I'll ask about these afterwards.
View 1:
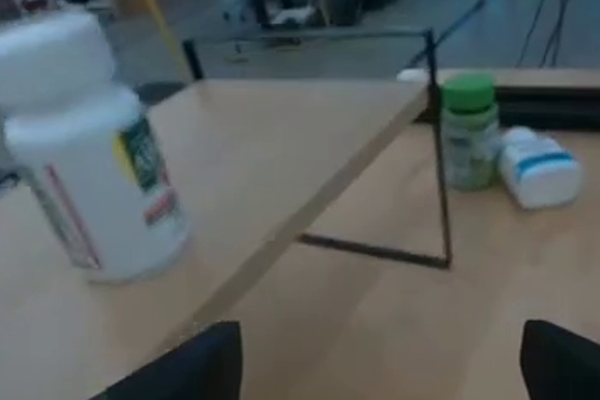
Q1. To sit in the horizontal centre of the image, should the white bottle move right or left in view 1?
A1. Right

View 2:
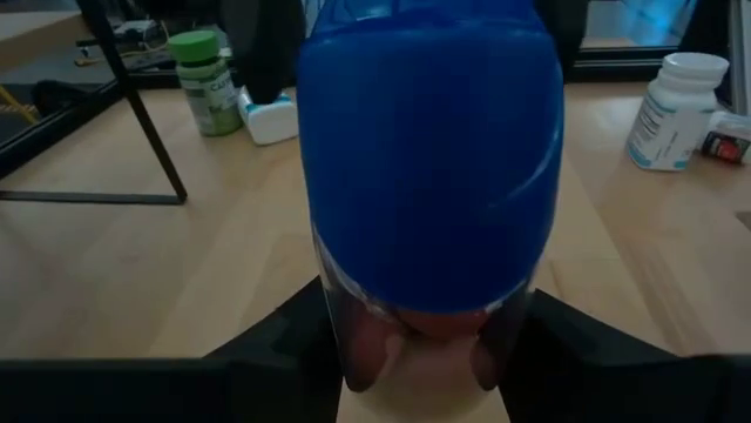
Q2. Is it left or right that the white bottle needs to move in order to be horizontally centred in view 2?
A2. Left

